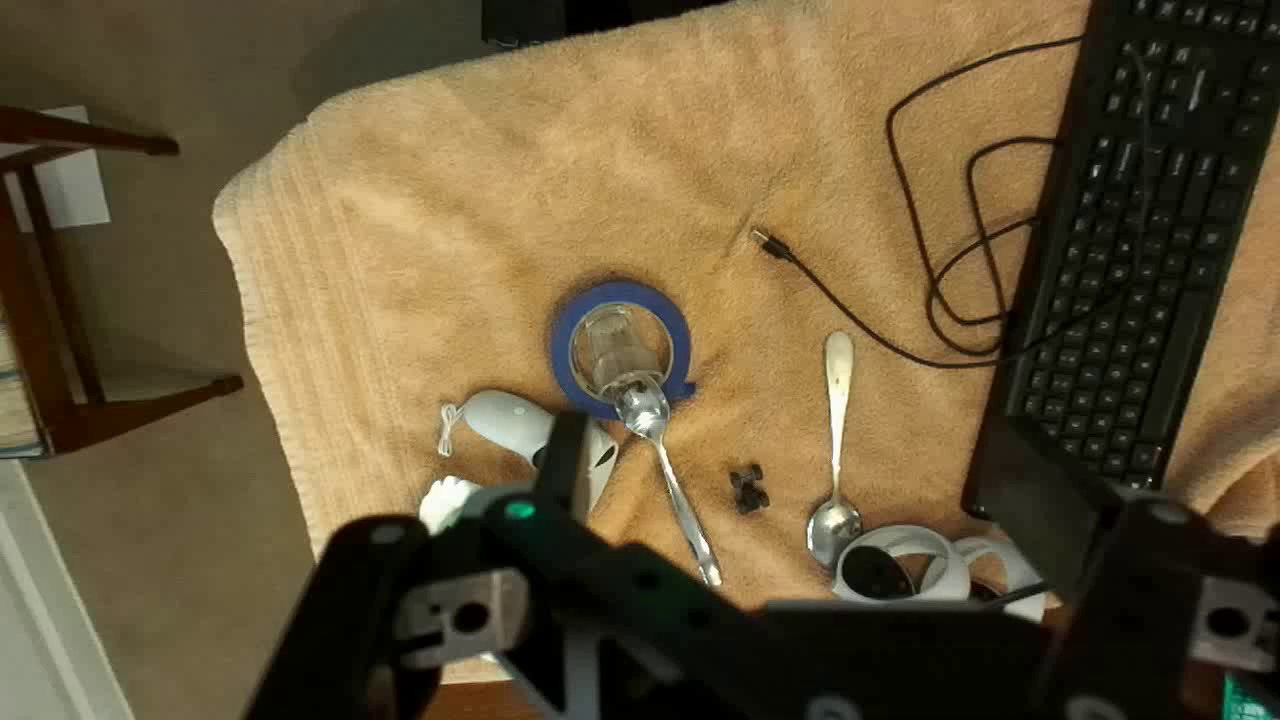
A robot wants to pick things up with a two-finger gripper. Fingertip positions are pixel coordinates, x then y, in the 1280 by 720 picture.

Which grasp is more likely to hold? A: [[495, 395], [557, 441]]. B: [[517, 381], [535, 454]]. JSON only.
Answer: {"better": "B", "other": "slips"}

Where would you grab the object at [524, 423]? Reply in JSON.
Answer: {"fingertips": [[472, 439], [551, 407]]}

